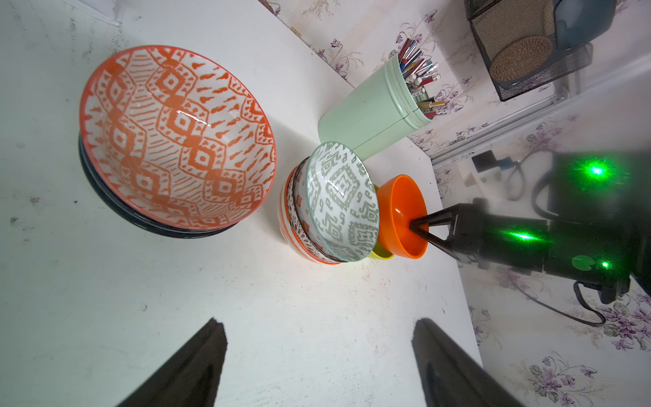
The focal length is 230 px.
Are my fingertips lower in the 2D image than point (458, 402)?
no
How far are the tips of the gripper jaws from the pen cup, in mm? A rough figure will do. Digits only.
289
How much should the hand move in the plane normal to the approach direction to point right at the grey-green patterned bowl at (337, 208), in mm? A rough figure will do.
right by 20 / down by 51
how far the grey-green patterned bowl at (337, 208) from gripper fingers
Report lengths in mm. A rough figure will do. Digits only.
199
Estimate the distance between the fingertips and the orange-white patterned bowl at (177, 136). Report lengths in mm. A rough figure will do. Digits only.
179
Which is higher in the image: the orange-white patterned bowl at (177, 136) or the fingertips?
the orange-white patterned bowl at (177, 136)
